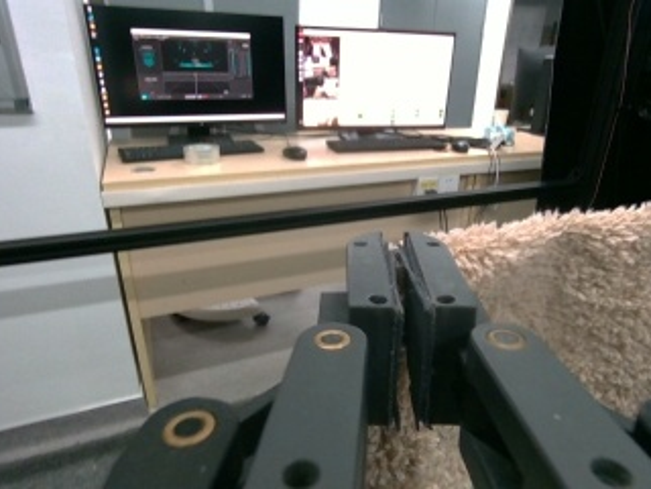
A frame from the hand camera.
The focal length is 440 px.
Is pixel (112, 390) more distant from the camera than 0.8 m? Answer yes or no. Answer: yes
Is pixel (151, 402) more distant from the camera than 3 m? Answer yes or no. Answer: no
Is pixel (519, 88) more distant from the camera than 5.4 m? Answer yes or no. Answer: no
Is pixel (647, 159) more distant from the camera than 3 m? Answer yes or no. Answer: no
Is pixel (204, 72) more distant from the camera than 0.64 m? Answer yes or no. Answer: yes
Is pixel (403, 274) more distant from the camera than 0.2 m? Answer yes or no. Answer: no
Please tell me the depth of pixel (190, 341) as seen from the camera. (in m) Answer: 1.73 m
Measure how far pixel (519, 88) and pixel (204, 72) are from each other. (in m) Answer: 1.62 m
